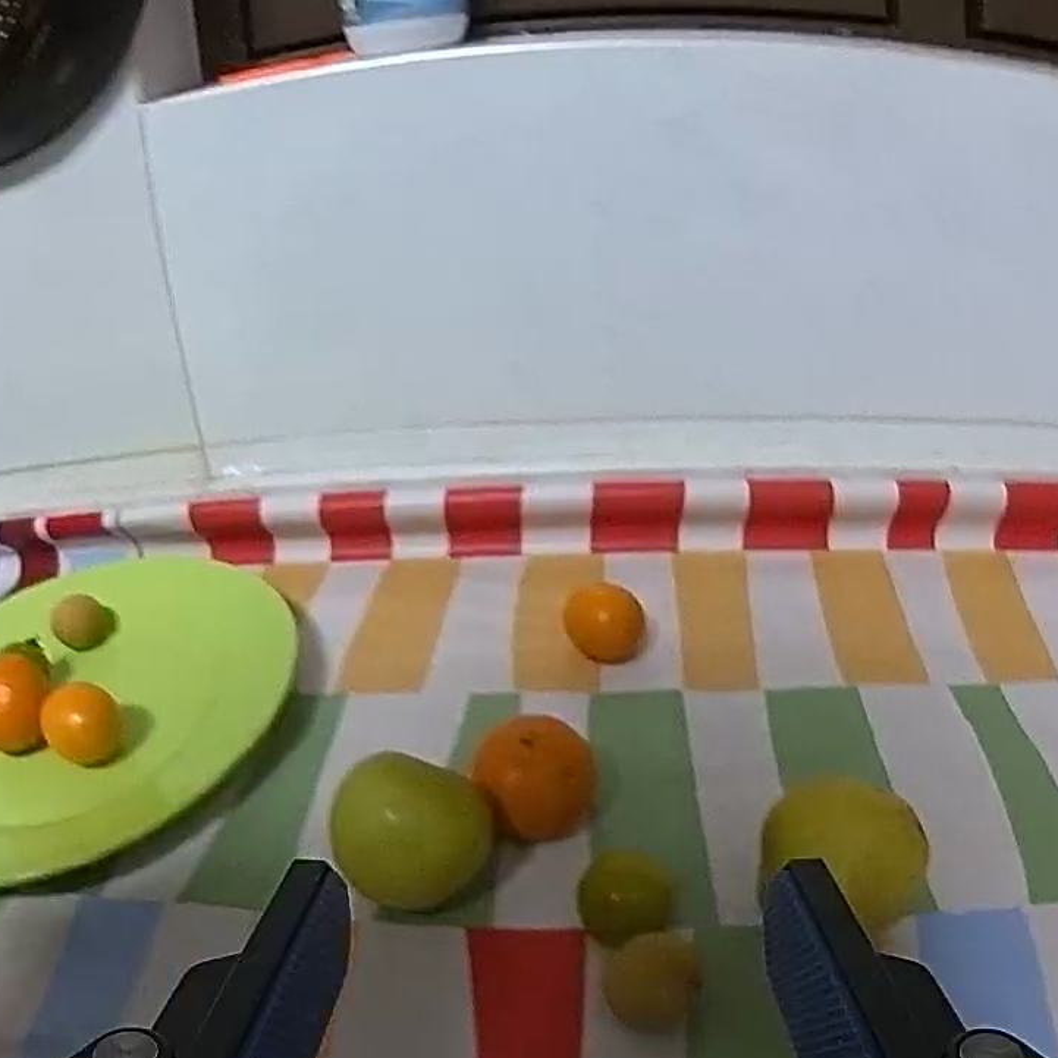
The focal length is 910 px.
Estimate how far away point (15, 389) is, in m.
0.433
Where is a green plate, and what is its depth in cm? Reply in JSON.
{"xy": [191, 753], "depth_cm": 32.6}
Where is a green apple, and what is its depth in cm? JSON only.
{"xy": [411, 831], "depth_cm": 25.3}
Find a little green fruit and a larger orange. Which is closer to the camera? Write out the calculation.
Little green fruit: pixel (625, 897), depth ≈ 24.9 cm
Larger orange: pixel (533, 775), depth ≈ 28.1 cm
Depths: 24.9 < 28.1
Closer to the camera: little green fruit
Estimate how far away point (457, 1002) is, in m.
0.244
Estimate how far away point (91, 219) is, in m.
0.378
